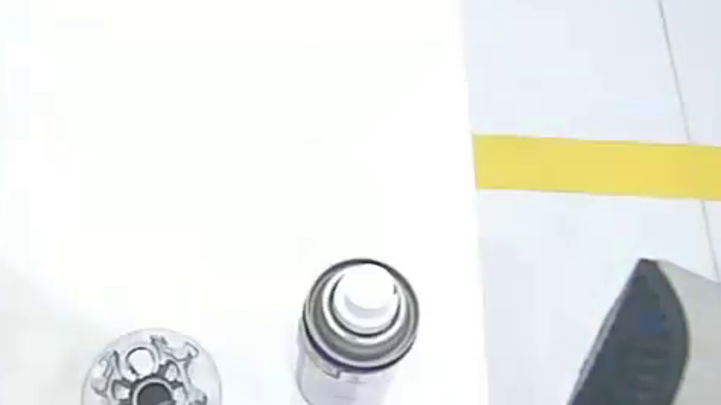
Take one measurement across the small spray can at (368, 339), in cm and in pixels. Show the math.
Actual size ≈ 4.3 cm
Endpoints: (298, 336), (413, 341)
Apparent size = √((413 − 298)² + (341 − 336)²) = 115 px
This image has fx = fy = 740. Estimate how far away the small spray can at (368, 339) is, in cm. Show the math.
Distance from the camera = focal length × actual size / apparent size = 740 × 4.3 / 115 = 27.7 cm
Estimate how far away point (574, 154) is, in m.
1.16
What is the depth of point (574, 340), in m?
1.03
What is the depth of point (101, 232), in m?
0.39
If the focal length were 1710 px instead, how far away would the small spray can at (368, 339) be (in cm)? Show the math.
Distance from the camera = focal length × actual size / apparent size = 1710 × 4.3 / 115 = 63.9 cm
